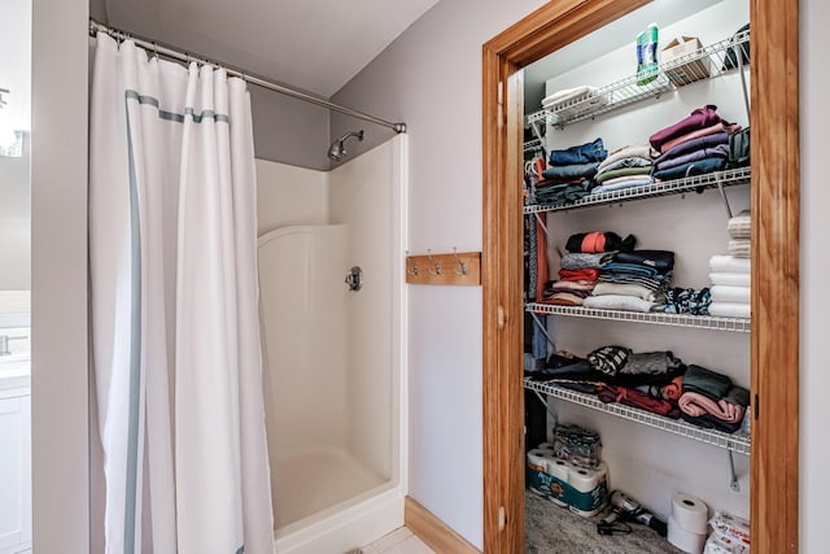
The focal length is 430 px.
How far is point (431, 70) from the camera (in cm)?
184.7
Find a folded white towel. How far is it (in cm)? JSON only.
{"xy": [619, 302], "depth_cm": 177.8}
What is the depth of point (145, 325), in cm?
128.1
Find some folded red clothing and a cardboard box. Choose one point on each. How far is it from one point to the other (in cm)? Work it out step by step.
Folded red clothing: at (638, 400), depth ~ 173.3 cm
Cardboard box: at (686, 68), depth ~ 175.6 cm
Difference in the image plane ~ 135.0 cm
Depth difference = 175.6 - 173.3 = 2.3 cm
Total distance = sqrt(difference in the image plane**2 + depth difference**2) = sqrt(135.0**2 + 2.3**2) = 135.0 cm
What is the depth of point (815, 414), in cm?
100.8
